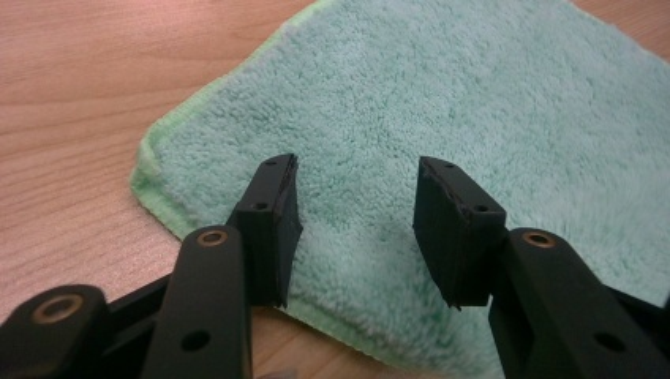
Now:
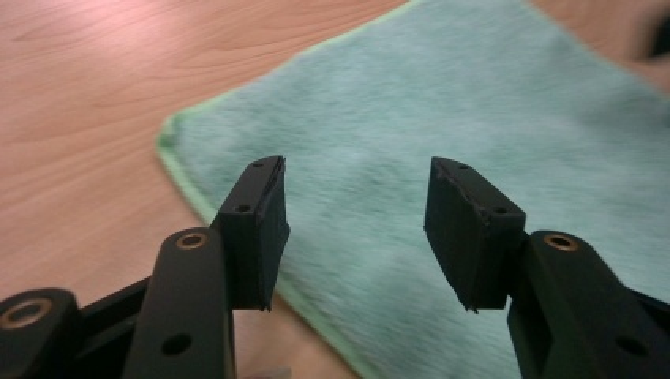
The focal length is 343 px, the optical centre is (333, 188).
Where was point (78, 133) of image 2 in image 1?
[214, 60]
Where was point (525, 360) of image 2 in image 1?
on the gripper
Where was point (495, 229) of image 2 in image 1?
on the gripper
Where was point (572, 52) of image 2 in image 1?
out of view
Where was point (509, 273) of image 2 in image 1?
on the gripper
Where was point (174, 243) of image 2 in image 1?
on the gripper
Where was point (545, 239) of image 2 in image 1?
on the gripper
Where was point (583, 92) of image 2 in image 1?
out of view
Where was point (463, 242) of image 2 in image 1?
on the gripper
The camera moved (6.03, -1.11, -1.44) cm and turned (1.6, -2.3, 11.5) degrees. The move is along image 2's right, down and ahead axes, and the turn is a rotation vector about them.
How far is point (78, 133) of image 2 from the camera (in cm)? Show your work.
Same point in image 1: (214, 60)
Lens distortion: small
With the camera's turn undone = (214, 60) rotated by (-1.6, 2.3, -11.5) degrees = (209, 97)
Parallax in x = 209 - 78 = 131 px
Pixels from centre = 209 - 333 = -124 px
Depth = (focal length × move right - pixels from centre × move ahead) / parallax = (343 × 6.03 - (-124) × (-1.44)) / 131 = (2068.29 - 178.56) / 131 = 1889.73 / 131 = 14.4 cm
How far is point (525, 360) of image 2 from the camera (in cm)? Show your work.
Same point in image 1: it moves with the camera, so can't triangulate
Estimated depth ≈ 6.8 cm
